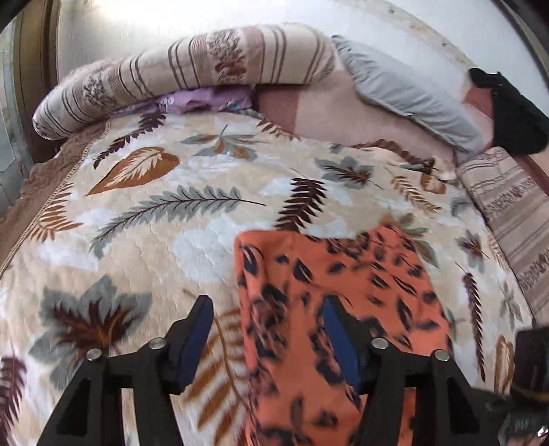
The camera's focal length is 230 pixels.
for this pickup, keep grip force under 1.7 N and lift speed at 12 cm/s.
Is the point at [314, 344] more distant from the camera than 70 mm? Answer yes or no.

Yes.

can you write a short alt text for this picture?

gripper above clothing on a bed

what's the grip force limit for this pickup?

1.7 N

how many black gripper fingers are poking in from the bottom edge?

two

Depth reading at the grey pillow located at [407, 94] in millimeters? No need to be exact.

Approx. 458 mm.

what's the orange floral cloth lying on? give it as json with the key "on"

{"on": "leaf-patterned blanket"}

